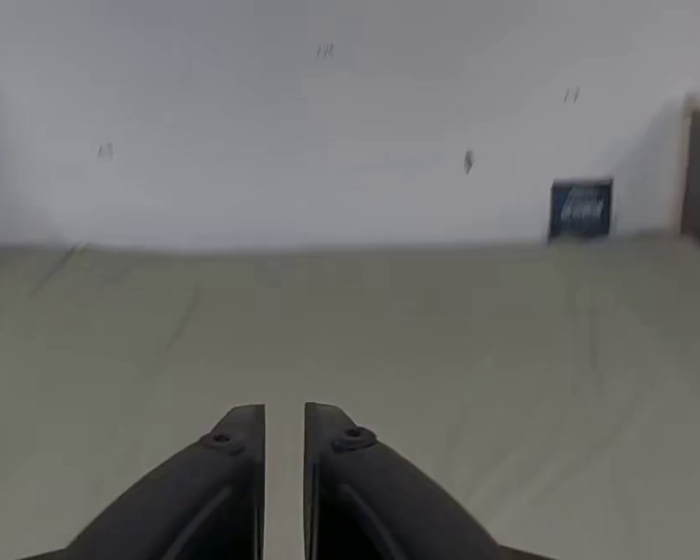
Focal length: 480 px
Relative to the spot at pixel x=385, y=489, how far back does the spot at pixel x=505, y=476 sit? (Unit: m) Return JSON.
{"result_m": 0.419}
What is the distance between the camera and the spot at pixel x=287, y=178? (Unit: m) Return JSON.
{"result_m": 1.197}
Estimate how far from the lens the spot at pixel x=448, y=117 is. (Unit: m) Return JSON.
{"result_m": 1.112}
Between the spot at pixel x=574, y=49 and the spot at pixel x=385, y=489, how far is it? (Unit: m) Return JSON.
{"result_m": 1.231}
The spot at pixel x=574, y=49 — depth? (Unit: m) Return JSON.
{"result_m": 1.016}
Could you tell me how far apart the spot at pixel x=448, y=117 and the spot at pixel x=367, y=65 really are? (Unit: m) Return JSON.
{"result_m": 0.232}
